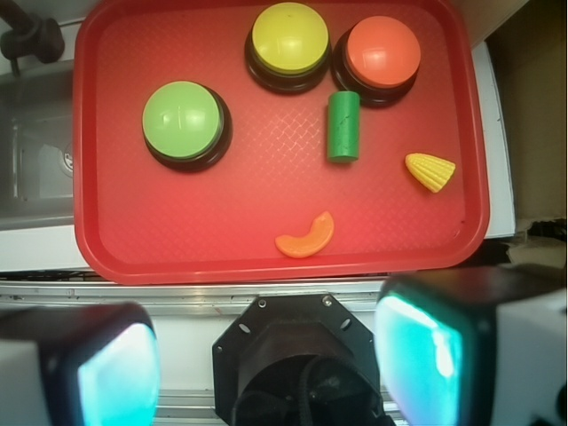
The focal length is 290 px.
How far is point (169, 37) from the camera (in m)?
0.296
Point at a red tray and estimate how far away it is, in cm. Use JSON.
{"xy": [249, 186], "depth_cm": 29.1}
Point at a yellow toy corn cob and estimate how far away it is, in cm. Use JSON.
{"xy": [430, 171], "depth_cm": 27.2}
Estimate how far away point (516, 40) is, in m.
0.273
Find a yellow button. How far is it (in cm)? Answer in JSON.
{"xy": [290, 40], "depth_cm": 26.3}
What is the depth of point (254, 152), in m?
0.293
